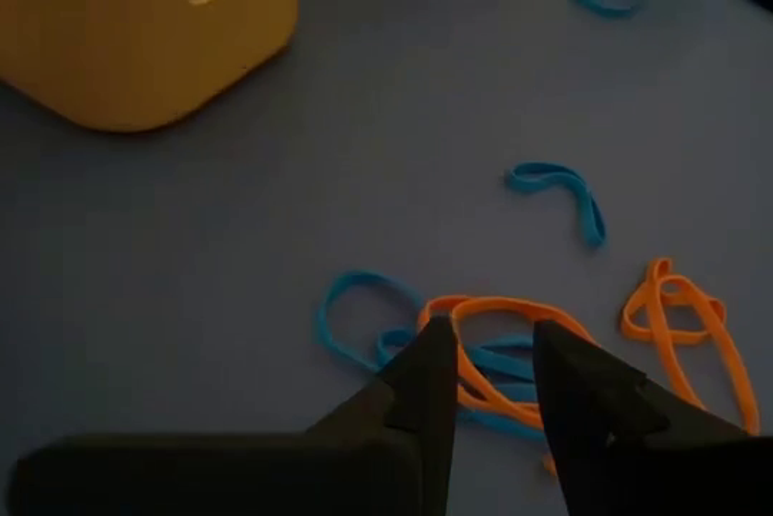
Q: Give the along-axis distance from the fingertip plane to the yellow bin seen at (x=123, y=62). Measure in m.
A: 0.071 meters
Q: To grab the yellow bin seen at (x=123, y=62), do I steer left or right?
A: left
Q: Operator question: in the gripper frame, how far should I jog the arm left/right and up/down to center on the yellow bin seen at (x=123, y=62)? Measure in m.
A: left: 0.122 meters, up: 0.066 meters
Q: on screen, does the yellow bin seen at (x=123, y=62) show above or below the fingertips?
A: above
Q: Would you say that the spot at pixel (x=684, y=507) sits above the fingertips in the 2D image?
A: no
